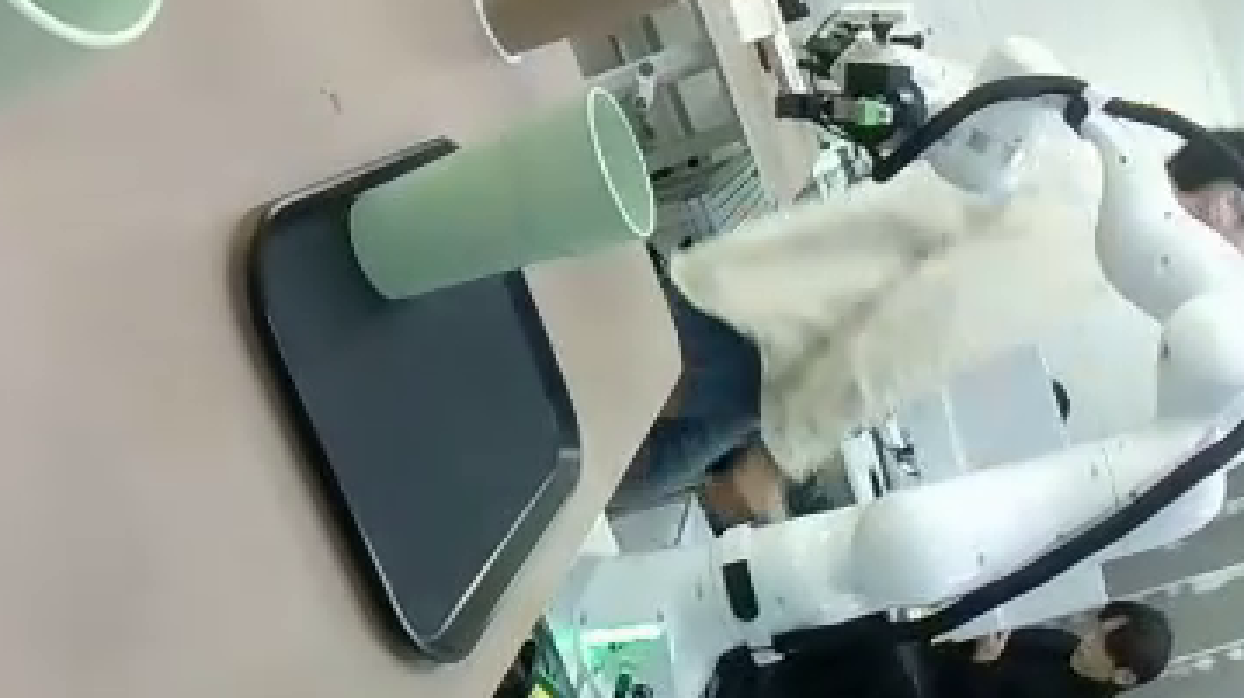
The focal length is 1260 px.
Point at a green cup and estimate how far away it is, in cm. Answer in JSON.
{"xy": [554, 185], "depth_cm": 65.7}
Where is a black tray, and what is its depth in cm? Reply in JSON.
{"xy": [429, 408], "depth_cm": 77.3}
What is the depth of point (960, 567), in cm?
105.5
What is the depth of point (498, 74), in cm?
109.2
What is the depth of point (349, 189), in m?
0.716
